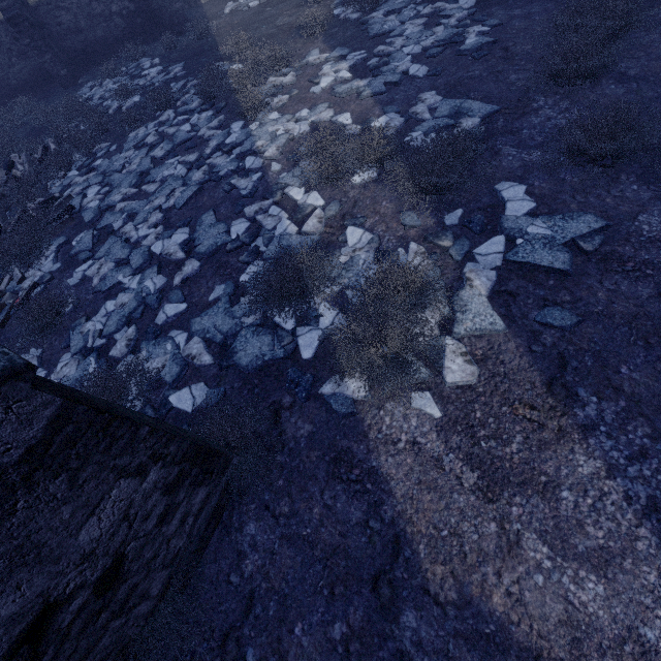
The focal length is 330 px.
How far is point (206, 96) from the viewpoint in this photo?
8.09 m

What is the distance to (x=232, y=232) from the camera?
514 centimetres

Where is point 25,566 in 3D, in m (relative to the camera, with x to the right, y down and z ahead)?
(-1.52, 1.17, 1.64)

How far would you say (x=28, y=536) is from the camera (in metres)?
1.63

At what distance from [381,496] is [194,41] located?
625 inches

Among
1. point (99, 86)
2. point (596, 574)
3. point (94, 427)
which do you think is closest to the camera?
point (94, 427)

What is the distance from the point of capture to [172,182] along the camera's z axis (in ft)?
21.5

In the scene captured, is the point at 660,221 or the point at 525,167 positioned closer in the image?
the point at 660,221

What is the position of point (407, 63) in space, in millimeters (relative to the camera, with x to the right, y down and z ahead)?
(1514, -5254, 6504)

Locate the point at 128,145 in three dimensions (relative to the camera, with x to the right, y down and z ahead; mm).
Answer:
(-5021, -4610, 8219)

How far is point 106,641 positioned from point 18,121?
1703 cm

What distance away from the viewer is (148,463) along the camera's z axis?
7.13 feet

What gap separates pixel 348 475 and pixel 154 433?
5.39 feet

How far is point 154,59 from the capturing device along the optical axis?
1216 centimetres

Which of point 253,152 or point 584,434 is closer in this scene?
point 584,434

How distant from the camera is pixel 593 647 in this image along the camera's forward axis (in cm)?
204

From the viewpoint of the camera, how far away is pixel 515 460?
8.72ft

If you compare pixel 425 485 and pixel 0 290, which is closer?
pixel 425 485

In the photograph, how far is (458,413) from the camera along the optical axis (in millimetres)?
2959

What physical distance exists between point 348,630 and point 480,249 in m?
3.72

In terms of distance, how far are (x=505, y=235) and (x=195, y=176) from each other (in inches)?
223

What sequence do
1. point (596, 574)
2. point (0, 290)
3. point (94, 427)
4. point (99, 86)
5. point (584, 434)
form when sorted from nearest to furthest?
point (94, 427) < point (596, 574) < point (584, 434) < point (0, 290) < point (99, 86)

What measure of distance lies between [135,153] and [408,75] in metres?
6.31
